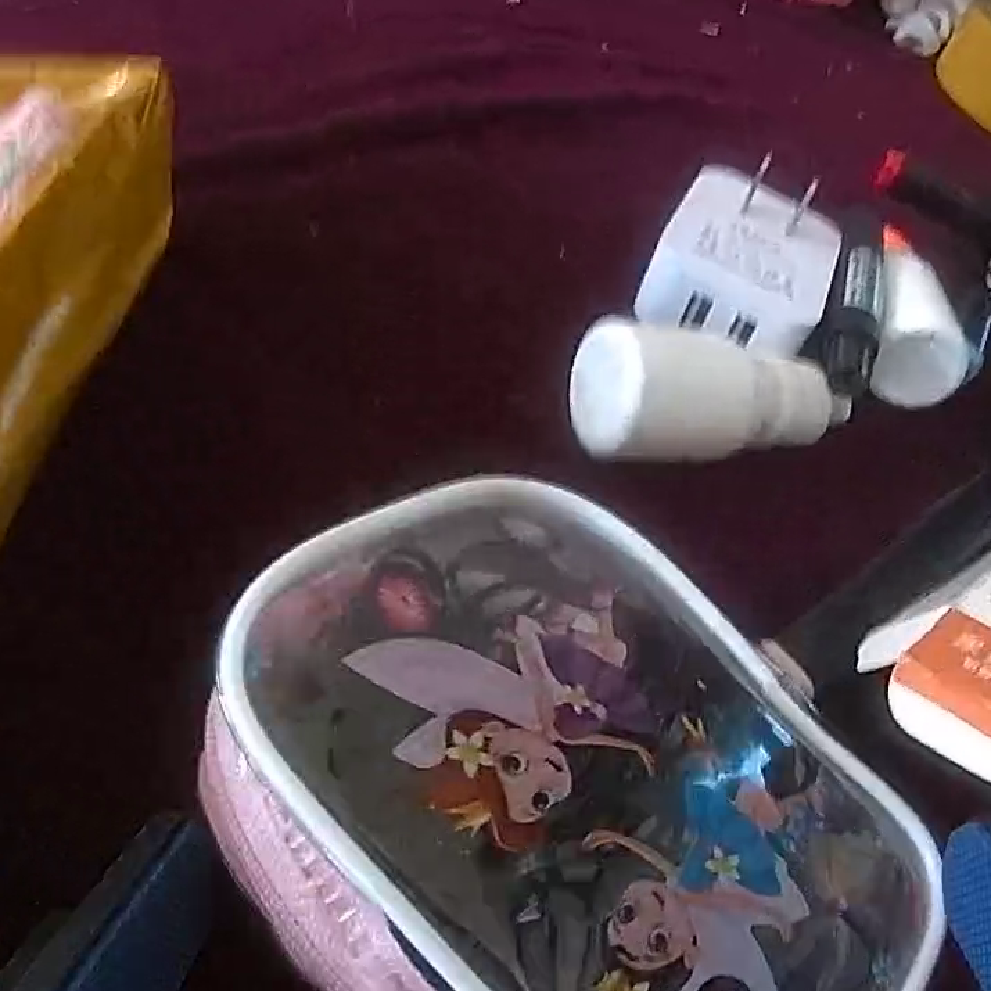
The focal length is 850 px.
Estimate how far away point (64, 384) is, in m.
0.135
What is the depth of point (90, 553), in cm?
12.7
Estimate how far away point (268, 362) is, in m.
0.158
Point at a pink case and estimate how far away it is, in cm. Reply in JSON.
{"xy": [571, 832], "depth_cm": 9.4}
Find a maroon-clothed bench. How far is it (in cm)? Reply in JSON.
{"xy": [433, 97], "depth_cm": 23.0}
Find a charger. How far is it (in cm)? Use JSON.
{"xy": [738, 264], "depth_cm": 17.6}
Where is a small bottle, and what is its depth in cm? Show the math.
Pixel: (682, 388)
Endpoints: (705, 460), (709, 334)
Apparent span = √((709 − 705)² + (460 − 334)²) = 126 px
Real span ≈ 2.5 cm
Distance from the camera = focal length × real span / apparent span = 850 × 2.5 / 126 = 16.9 cm
